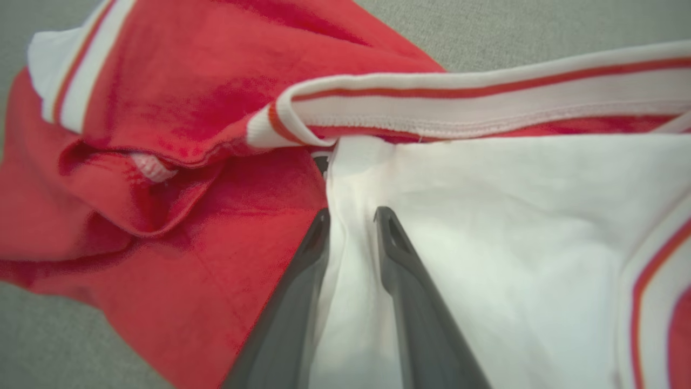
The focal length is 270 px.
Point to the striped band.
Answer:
[486,92]

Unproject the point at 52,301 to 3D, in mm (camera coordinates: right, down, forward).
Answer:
(-126, 47, 108)

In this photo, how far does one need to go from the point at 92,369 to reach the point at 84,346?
0.033 feet

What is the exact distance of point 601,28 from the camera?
15.9cm

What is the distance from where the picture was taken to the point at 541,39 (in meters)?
0.15

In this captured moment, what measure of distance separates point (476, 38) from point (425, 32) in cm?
3.0

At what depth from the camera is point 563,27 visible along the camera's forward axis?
6.28 inches

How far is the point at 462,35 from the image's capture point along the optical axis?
0.507 ft

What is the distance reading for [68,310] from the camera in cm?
10.6

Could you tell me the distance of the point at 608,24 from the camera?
0.16 m

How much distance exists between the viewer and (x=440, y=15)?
0.541 ft

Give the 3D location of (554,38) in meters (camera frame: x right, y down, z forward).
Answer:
(0.124, -0.092, 0.154)

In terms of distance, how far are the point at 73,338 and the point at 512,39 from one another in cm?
26.2

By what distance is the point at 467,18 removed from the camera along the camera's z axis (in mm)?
164
